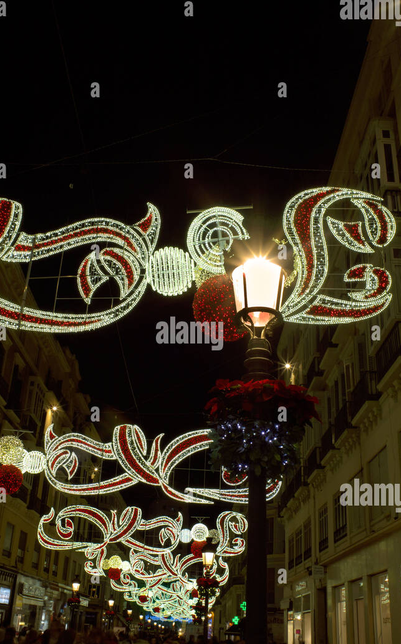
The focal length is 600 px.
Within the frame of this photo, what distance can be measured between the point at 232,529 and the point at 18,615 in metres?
17.7

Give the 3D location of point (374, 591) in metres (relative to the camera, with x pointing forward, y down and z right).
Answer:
(15.79, 7.25, 4.69)

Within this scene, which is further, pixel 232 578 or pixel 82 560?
pixel 232 578

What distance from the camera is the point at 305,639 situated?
24371mm

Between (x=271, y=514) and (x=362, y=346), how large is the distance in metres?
26.8

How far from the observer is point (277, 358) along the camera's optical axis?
37463 mm

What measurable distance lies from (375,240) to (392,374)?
7394 millimetres

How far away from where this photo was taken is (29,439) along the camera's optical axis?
30775 millimetres

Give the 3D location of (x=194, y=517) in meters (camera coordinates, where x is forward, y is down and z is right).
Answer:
(33.72, 11.23, -0.36)

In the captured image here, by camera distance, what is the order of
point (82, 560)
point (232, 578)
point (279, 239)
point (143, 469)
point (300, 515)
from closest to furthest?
point (279, 239) → point (143, 469) → point (300, 515) → point (82, 560) → point (232, 578)

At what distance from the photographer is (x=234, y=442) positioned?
5227mm

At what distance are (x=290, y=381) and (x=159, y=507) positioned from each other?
42.4m

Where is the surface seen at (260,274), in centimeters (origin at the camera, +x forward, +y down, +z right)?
(551, -43, 54)

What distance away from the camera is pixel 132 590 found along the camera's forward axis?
3212 centimetres

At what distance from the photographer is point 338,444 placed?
19.9 m

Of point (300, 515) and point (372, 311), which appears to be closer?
point (372, 311)

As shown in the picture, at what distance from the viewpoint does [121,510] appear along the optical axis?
71308 mm

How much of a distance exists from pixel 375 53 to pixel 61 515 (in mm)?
17073

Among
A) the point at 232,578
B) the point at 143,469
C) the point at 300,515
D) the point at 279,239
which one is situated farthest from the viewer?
the point at 232,578

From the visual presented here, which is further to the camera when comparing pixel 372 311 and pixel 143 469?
pixel 143 469

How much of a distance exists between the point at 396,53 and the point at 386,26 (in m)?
1.01

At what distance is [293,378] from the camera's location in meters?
30.2

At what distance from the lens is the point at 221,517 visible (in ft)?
60.7
